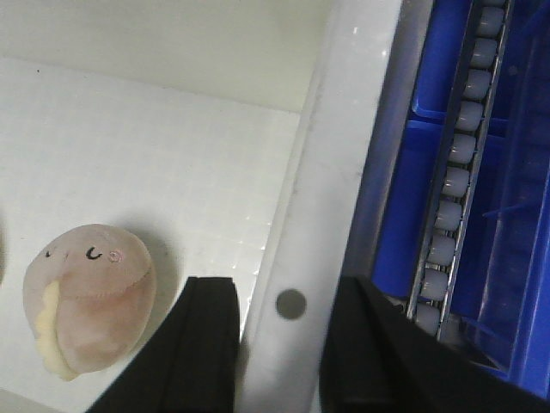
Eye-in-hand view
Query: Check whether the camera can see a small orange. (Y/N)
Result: N
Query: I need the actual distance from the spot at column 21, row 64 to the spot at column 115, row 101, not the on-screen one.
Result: Looks like 9.9cm.
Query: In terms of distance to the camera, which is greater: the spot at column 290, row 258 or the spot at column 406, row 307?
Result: The spot at column 406, row 307 is further away.
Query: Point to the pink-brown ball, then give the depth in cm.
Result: column 90, row 297, 24.9cm
